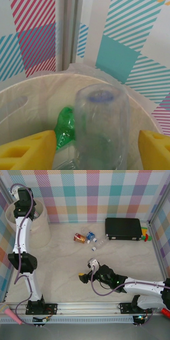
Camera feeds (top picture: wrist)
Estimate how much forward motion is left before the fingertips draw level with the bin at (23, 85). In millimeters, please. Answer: Estimated 129 mm.
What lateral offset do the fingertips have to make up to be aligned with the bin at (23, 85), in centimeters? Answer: Roughly 11.4 cm to the left for the bin at (23, 85).
